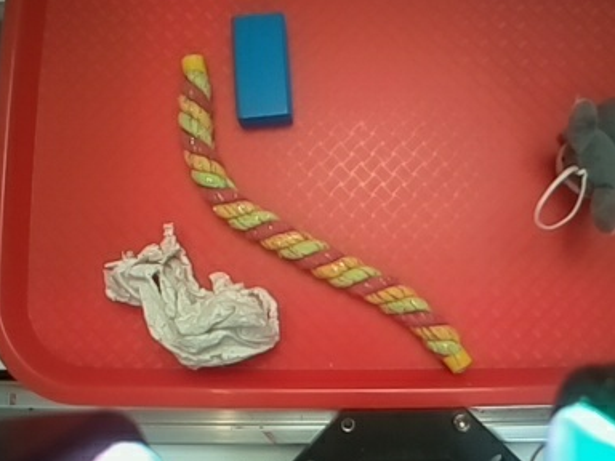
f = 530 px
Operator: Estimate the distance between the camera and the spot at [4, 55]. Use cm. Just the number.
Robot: 31.0
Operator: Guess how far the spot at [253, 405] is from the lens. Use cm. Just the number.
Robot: 27.5
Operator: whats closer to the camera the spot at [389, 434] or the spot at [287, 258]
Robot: spot at [389, 434]
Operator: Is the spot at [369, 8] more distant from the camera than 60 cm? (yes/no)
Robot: No.
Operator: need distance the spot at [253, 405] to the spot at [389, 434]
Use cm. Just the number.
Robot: 7.2
